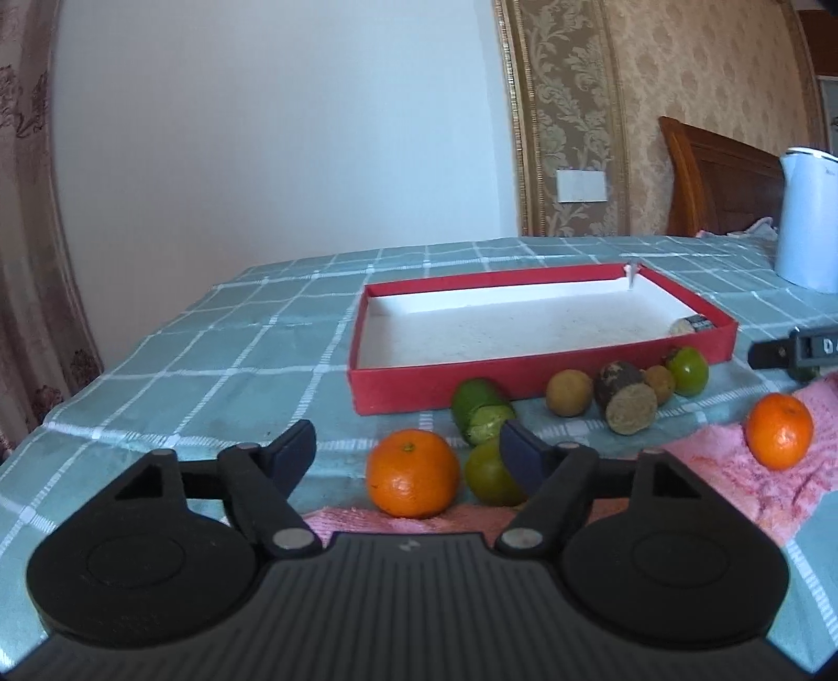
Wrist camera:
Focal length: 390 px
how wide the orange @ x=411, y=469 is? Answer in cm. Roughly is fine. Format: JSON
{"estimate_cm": 4}
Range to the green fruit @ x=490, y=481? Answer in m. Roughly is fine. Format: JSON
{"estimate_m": 0.16}
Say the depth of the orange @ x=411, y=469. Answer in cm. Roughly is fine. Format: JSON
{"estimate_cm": 16}
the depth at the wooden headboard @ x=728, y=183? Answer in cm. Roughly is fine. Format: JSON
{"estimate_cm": 102}
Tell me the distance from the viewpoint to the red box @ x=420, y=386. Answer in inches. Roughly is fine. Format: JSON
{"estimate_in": 9}
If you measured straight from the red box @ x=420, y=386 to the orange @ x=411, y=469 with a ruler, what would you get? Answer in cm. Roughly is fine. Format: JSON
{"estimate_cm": 8}
